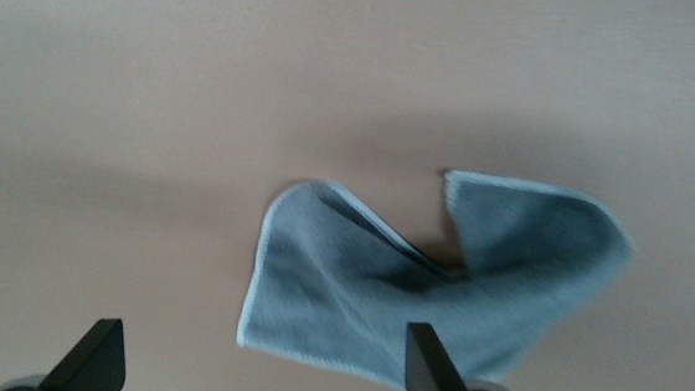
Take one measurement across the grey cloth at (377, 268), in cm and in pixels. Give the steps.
True size ≈ 18.8 cm
Edges: (259, 247), (579, 305)
Size in the image = √((579 - 259)² + (305 - 247)²) = 325 px
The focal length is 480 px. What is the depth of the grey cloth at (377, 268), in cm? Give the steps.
Distance = focal length · true size / size in the image = 480 · 18.8 / 325 = 27.8 cm
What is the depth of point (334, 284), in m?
0.29
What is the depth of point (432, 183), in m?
0.29
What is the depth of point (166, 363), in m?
0.33
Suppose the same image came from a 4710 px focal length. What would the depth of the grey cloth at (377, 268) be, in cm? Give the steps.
Distance = focal length · true size / size in the image = 4710 · 18.8 / 325 = 272.5 cm
